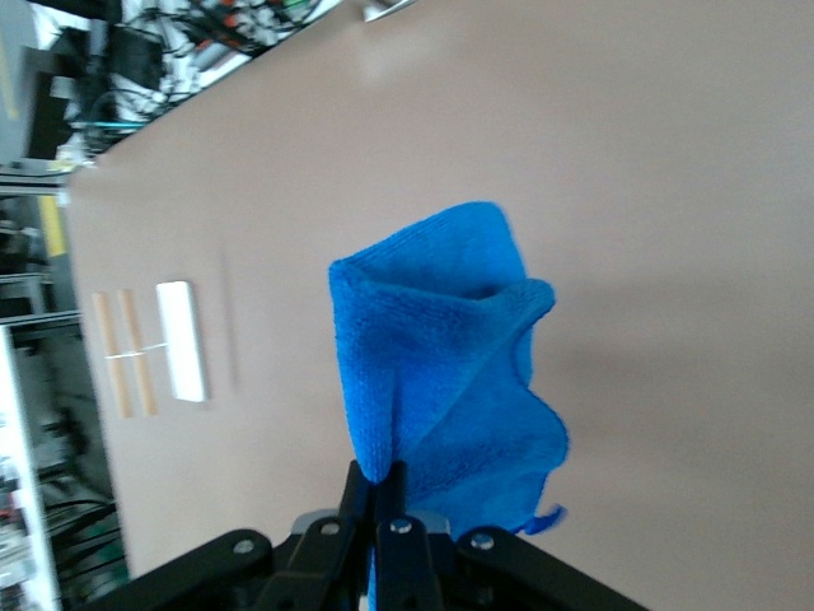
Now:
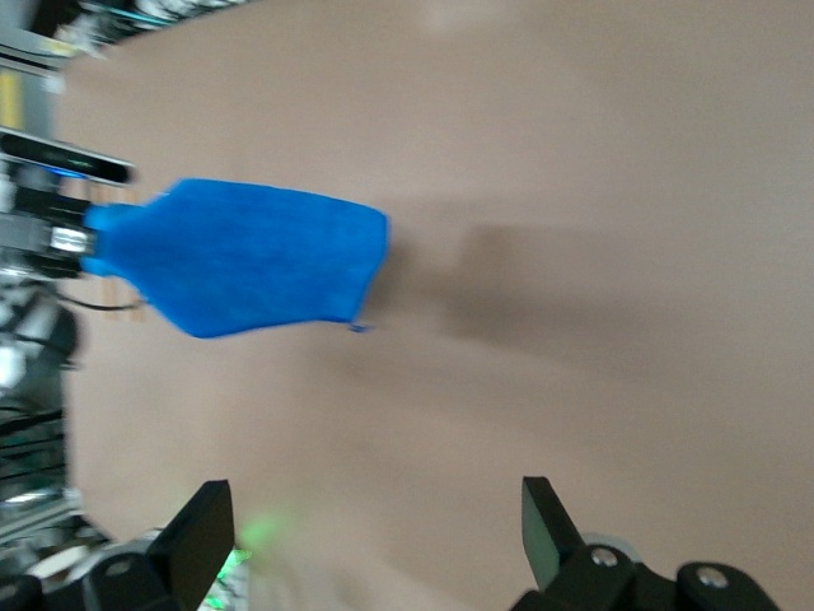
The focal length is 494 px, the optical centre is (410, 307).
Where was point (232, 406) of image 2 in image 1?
[254, 487]
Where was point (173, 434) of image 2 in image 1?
[207, 521]
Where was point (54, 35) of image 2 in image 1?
[55, 156]
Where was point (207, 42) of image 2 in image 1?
[177, 134]
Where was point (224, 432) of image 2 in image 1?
[251, 514]
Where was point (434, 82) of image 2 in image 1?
[379, 131]
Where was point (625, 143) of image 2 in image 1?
[578, 156]
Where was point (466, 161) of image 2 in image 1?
[424, 204]
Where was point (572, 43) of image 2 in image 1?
[504, 64]
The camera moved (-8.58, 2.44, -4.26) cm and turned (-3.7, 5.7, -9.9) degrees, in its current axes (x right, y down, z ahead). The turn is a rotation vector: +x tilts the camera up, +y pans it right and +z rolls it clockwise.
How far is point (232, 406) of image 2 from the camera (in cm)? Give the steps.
Same point in image 1: (254, 487)
Lens distortion: small
With the camera's turn undone = (254, 487) rotated by (3.7, -5.7, 9.9) degrees = (175, 424)
Disparity in x = 175 − 232 = -57 px
Pixels from centre = 175 − 410 = -235 px
Depth = (focal length × move right − pixels from centre × move ahead) / disparity = (494 × (-8.58) − (-235) × (-4.26)) / (-57) = (-4238.52 − 1001.1) / (-57) = -5239.62 / (-57) = 91.9 cm
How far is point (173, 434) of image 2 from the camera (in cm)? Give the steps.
Same point in image 1: (207, 521)
Lens distortion: small
With the camera's turn undone = (207, 521) rotated by (3.7, -5.7, 9.9) degrees = (120, 451)
Disparity in x = 120 − 173 = -53 px
Pixels from centre = 120 − 410 = -290 px
Depth = (focal length × move right − pixels from centre × move ahead) / disparity = (494 × (-8.58) − (-290) × (-4.26)) / (-53) = (-4238.52 − 1235.4) / (-53) = -5473.92 / (-53) = 103.3 cm
